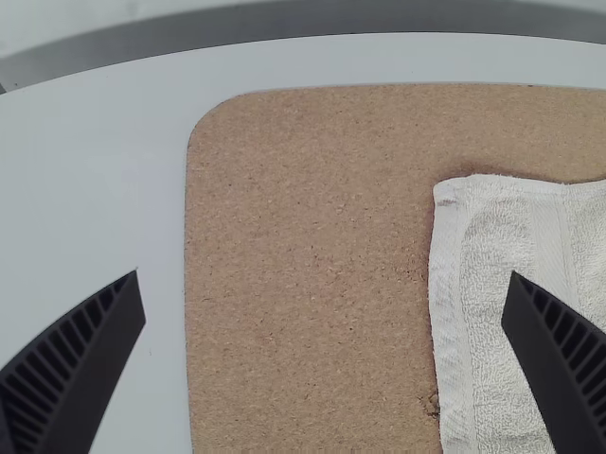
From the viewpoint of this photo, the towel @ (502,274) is 261 mm away.
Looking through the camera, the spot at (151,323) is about 253 mm away.
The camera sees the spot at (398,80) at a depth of 307 mm.
